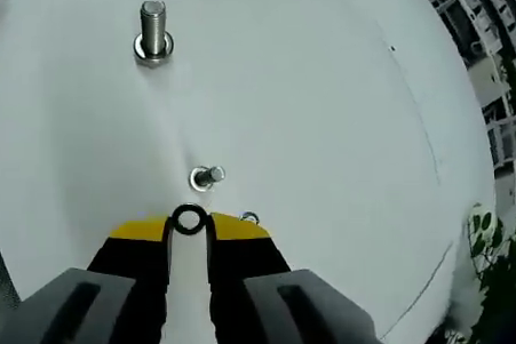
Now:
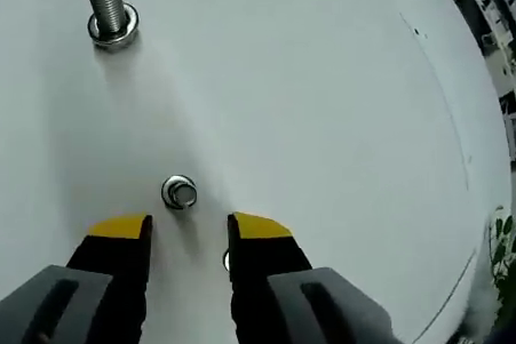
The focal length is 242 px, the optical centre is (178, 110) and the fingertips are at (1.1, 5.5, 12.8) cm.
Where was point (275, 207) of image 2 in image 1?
[266, 208]
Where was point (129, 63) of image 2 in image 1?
[164, 78]
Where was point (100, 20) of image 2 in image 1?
[145, 44]
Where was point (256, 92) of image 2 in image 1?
[257, 103]
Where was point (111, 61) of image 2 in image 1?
[149, 75]
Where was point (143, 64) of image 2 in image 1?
[175, 80]
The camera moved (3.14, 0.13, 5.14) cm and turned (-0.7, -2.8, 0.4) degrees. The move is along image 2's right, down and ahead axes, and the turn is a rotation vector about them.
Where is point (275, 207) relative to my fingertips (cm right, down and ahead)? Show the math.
Match in image 1: (266, 208)
Lens distortion: too large to triangulate
Depth: about 13.5 cm
Right of the camera: about 6.1 cm
Down from the camera: about 6.1 cm
From the fingertips = (right, down, depth) - fingertips = (6.1, 6.1, 13.5) - (1.1, 5.5, 12.8) = (5.0, 0.6, 0.7) cm
Would the fingertips close on that exact spot? maybe
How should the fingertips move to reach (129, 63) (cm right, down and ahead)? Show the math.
Match in image 1: (164, 78)
Lens distortion: small
Without the rotation = (164, 78) rotated by (0.7, 2.8, -0.4) degrees = (176, 75)
Shift in x = 176 - 129 = 47 px
Pixels from centre = 176 - 178 = -2 px
Depth = (focal length * move right - pixels from centre * move ahead) / shift = (242 * 3.14 - (-2) * 5.14) / 47 = (759.88 - (-10.28)) / 47 = 770.16 / 47 = 16.4 cm
Right of the camera = (x - centre x) * depth / focal length = (129 - 178) * 16.4 / 242 = -3.3 cm
Down from the camera = (y - centre y) * depth / focal length = (63 - 110) * 16.4 / 242 = -3.2 cm
From the fingertips = (right, down, depth) - fingertips = (-3.3, -3.2, 16.4) - (1.1, 5.5, 12.8) = (-4.4, -8.7, 3.6) cm
Would the fingertips close on that exact spot? no
